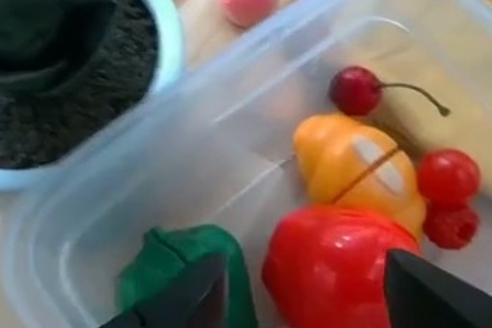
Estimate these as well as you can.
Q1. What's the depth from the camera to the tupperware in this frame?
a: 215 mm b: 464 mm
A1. a

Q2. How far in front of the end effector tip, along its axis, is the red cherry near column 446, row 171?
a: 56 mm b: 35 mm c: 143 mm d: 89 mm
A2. d

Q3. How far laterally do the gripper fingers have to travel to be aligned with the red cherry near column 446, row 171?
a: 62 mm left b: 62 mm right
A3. b

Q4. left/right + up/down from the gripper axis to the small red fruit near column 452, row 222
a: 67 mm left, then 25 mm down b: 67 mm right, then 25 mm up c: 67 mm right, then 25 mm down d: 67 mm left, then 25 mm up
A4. c

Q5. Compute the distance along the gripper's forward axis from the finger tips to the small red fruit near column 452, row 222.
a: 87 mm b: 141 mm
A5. a

